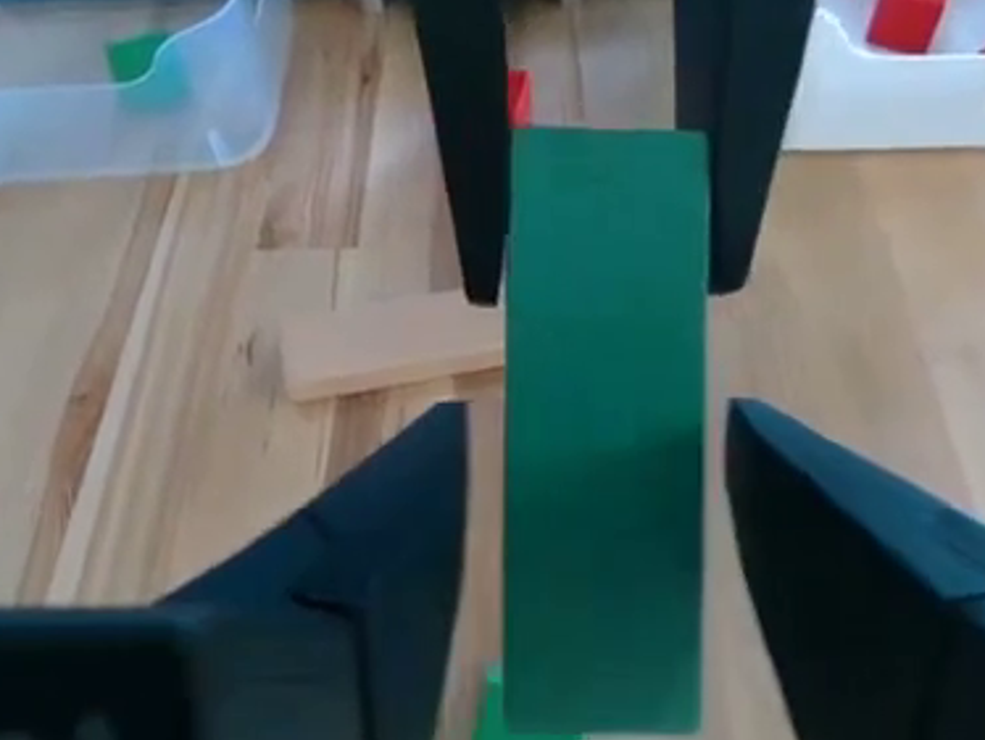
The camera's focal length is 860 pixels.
Suppose we store range-from-camera for the green block at (604, 422) and the red block at (909, 9). Which gets the minimum of the two ranges, the red block at (909, 9) or the green block at (604, 422)?
(A) the red block
(B) the green block
=> B
A time-of-flight sensor at the camera times light round trips. Which gives the shorter round trip: the green block at (604, 422) or the plain light wooden block at (417, 338)?
(A) the plain light wooden block
(B) the green block
=> B
If a vertical line is drawn on the image halfway between the plain light wooden block at (417, 338) and the red block at (909, 9), is the red block at (909, 9) to its right or left?
(A) left
(B) right
=> B
If I put my fingers on the left side of the green block at (604, 422), from the camera's view, are they between the green block at (604, 422) and the plain light wooden block at (417, 338)?
(A) no
(B) yes
=> B
Would pushing the red block at (909, 9) toward the green block at (604, 422) send it rightward in this image?
(A) yes
(B) no
=> B
